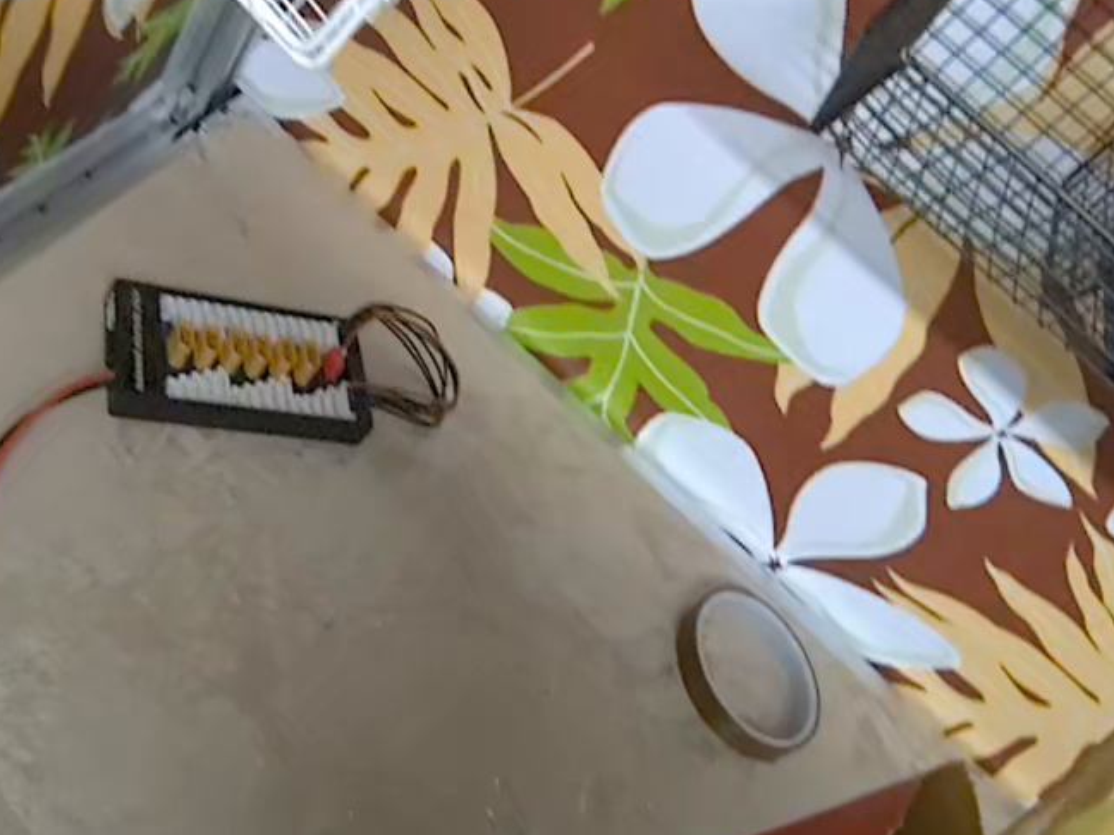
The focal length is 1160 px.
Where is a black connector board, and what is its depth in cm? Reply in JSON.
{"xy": [224, 365], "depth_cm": 58.3}
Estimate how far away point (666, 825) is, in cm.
57.3
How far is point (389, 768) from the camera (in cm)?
51.9
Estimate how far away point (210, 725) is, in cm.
49.1
